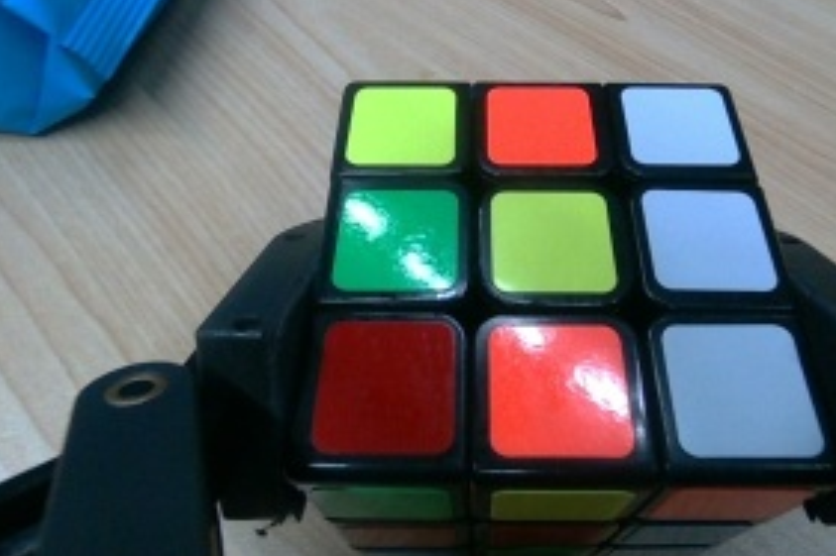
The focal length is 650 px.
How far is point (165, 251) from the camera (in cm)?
14.1
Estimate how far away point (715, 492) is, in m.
0.065
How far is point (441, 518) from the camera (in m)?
0.074
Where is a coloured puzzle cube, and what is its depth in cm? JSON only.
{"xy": [560, 414], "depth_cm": 6.7}
